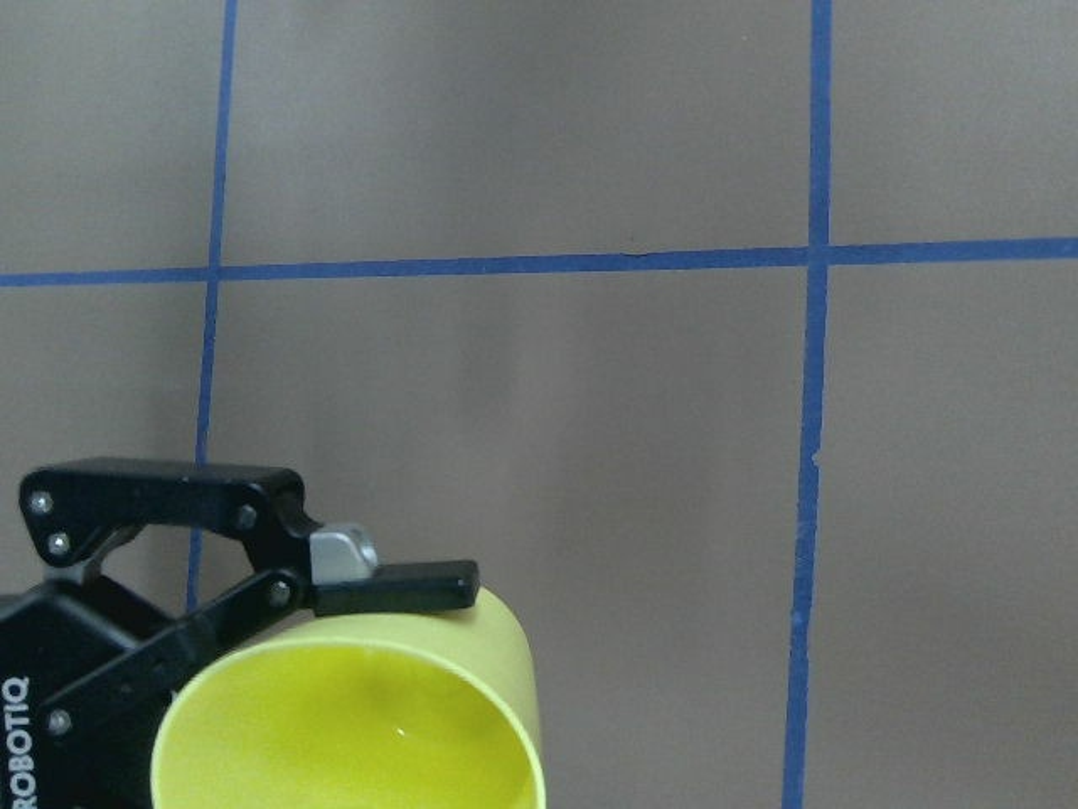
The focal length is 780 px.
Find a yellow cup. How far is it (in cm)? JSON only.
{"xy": [354, 712], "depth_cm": 21.6}
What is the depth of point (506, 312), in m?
0.462
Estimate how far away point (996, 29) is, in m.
0.375
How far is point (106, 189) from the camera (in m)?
0.586
